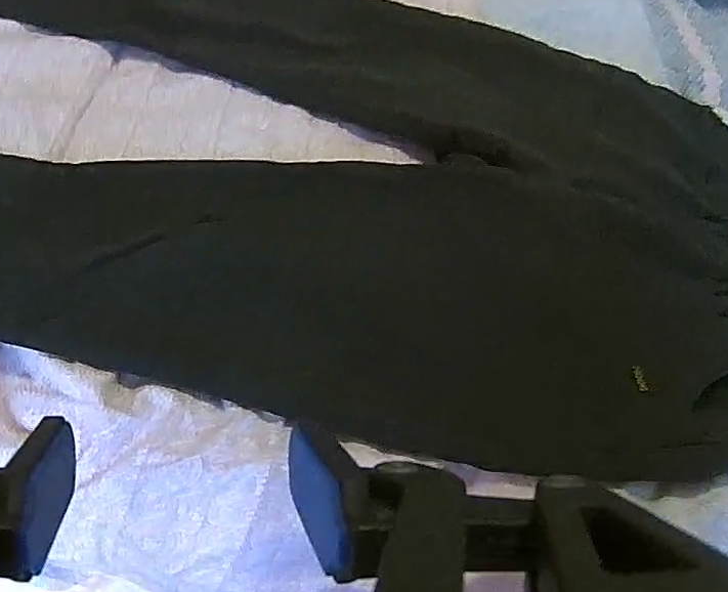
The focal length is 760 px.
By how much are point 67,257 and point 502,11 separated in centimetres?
53.2

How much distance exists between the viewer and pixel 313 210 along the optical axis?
1.763 feet

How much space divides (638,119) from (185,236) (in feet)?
1.442

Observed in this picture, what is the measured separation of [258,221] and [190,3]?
284 mm

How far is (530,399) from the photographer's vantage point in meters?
0.489

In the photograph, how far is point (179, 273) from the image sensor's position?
48.3 cm

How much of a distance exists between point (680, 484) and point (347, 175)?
32.6cm

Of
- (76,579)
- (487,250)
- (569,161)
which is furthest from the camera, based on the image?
(569,161)

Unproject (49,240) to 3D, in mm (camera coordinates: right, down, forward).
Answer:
(-206, -37, 475)

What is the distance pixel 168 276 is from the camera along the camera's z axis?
1.572ft

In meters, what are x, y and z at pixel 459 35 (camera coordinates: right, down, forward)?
(0.099, -0.246, 0.708)

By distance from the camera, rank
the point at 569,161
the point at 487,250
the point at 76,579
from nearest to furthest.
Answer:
the point at 76,579
the point at 487,250
the point at 569,161

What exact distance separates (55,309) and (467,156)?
343 millimetres

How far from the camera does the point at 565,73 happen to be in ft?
2.294

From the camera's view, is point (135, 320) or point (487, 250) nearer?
point (135, 320)

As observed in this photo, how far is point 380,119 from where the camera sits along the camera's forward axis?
0.615 m

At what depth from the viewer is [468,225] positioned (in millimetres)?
552

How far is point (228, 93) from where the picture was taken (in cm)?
61.7

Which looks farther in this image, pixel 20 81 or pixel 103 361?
pixel 20 81

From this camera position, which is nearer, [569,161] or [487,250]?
[487,250]

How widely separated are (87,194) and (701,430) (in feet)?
1.542

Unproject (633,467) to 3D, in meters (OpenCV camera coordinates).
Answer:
(0.183, 0.112, 0.480)

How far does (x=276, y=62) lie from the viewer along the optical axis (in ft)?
2.105
